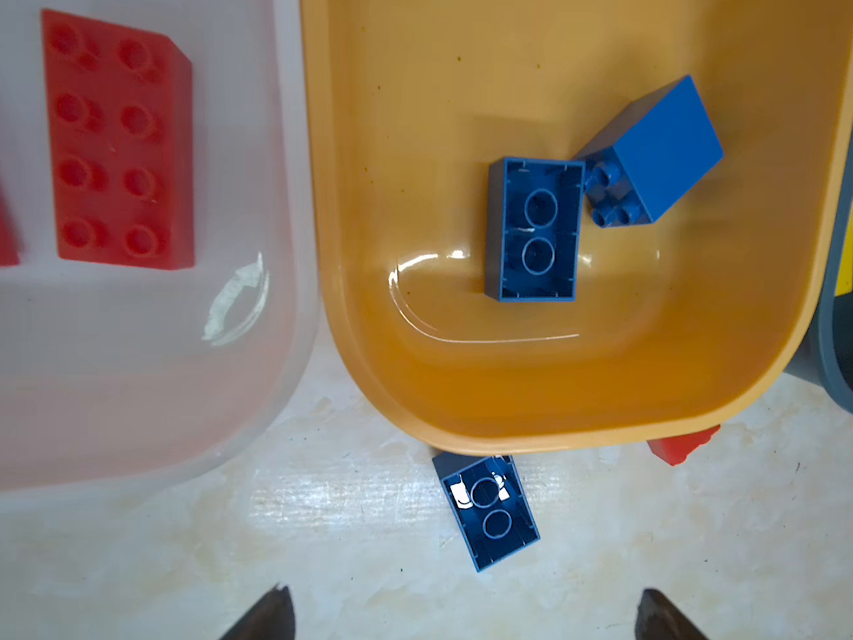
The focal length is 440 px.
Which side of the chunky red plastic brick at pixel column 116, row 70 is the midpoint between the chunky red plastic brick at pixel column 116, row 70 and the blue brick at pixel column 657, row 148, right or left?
right
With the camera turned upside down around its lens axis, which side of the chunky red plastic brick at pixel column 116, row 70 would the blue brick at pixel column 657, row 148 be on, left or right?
left
